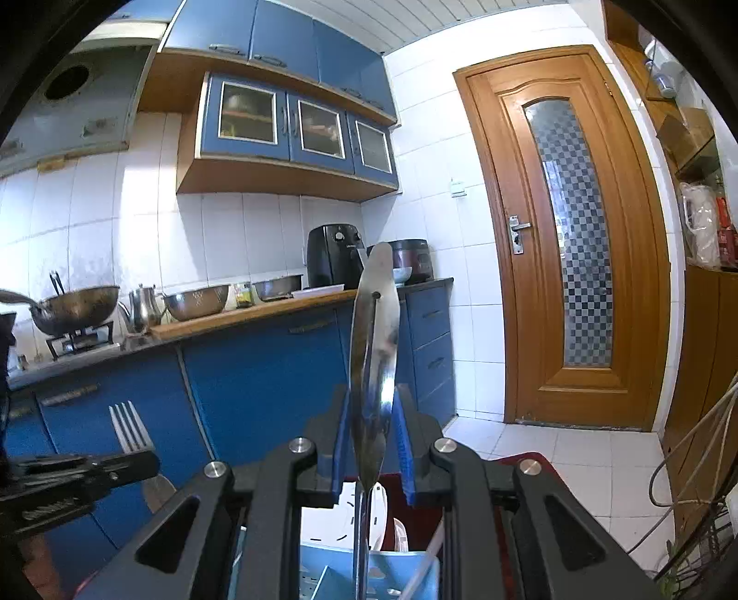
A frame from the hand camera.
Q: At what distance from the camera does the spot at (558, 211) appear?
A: About 100.1 cm.
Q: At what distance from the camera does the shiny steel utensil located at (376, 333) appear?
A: About 12.7 cm.
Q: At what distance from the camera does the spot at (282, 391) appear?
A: About 70.0 cm.
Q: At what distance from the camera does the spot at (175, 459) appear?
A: About 46.5 cm.
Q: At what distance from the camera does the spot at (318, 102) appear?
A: About 101.3 cm.
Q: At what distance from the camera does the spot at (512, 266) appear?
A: About 120.1 cm.
